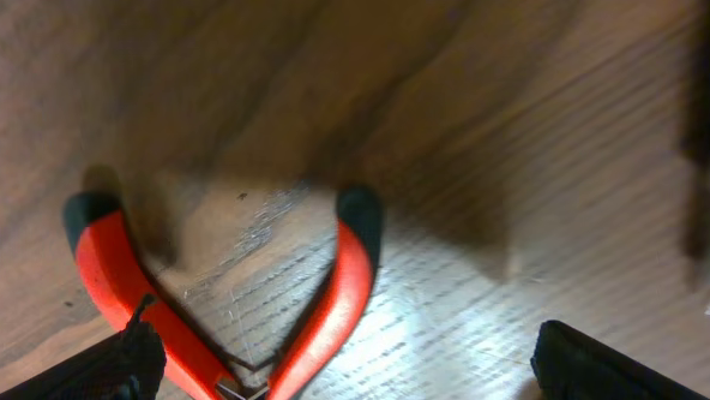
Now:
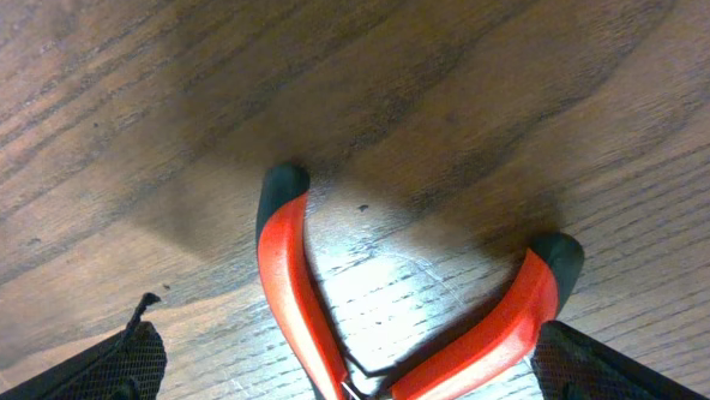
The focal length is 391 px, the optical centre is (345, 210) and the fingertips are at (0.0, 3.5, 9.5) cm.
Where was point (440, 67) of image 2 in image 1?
[288, 44]
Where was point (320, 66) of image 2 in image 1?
[169, 62]
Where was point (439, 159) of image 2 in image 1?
[306, 137]
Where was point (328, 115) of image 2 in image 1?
[187, 109]
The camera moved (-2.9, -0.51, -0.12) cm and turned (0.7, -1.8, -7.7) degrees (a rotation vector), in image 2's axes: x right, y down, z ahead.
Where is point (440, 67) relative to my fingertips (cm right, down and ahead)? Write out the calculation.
In image 1: (288, 44)
Lens distortion: small
Without the rotation = (288, 44) rotated by (-0.7, 1.8, 7.7) degrees = (323, 45)
Disparity in x = 323 - 440 = -117 px
Pixels from centre = 323 - 345 = -22 px
Depth = (focal length * move right - pixels from centre * move ahead) / disparity = (391 * (-2.9) - (-22) * (-0.12)) / (-117) = (-1133.9 - 2.64) / (-117) = -1136.54 / (-117) = 9.7 cm
Right of the camera = (x - centre x) * depth / focal length = (440 - 345) * 9.7 / 391 = 2.4 cm
Down from the camera = (y - centre y) * depth / focal length = (67 - 210) * 9.7 / 391 = -3.5 cm
Offset = (right, down, depth) - fingertips = (2.4, -3.5, 9.7) - (0.0, 3.5, 9.5) = (2.4, -7.0, 0.2) cm
Is that point where the fingertips would close? no
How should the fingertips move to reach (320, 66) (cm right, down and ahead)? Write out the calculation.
In image 1: (169, 62)
Lens distortion: small
Without the rotation = (169, 62) rotated by (-0.7, 1.8, 7.7) degrees = (205, 48)
Disparity in x = 205 - 320 = -115 px
Pixels from centre = 205 - 345 = -140 px
Depth = (focal length * move right - pixels from centre * move ahead) / disparity = (391 * (-2.9) - (-140) * (-0.12)) / (-115) = (-1133.9 - 16.8) / (-115) = -1150.7 / (-115) = 10.0 cm
Right of the camera = (x - centre x) * depth / focal length = (320 - 345) * 10.0 / 391 = -0.6 cm
Down from the camera = (y - centre y) * depth / focal length = (66 - 210) * 10.0 / 391 = -3.7 cm
Offset = (right, down, depth) - fingertips = (-0.6, -3.7, 10.0) - (0.0, 3.5, 9.5) = (-0.6, -7.2, 0.5) cm
Is that point where the fingertips would close? no
